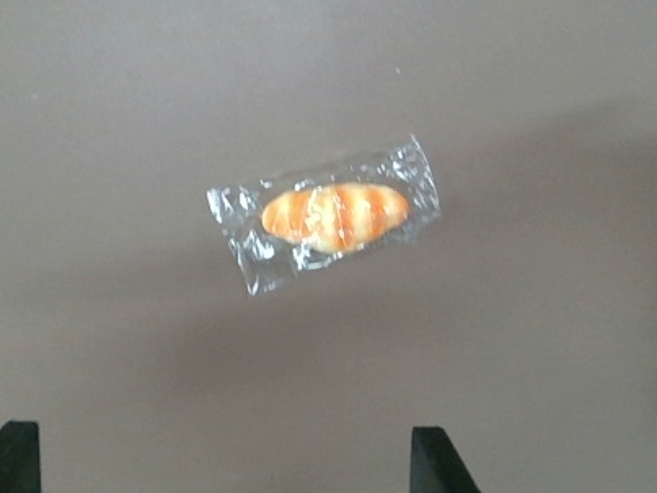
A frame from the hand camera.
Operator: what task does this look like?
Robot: Probably picking up the wrapped roll
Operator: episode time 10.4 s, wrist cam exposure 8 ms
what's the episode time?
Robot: The episode time is 10.4 s.
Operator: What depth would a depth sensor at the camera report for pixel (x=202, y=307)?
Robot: Approximately 61.2 cm
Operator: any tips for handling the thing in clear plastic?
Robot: Grip it gently around the middle rather than by the loose wrapper ends, so it doesn't get crushed or slip.
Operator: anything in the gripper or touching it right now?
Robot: No, the jaws are open and not touching anything.
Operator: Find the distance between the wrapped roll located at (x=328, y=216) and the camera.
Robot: Approximately 58.0 cm
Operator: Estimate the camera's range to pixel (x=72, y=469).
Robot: Approximately 64.0 cm
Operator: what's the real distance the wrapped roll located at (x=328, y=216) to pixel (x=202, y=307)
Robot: Approximately 15.3 cm
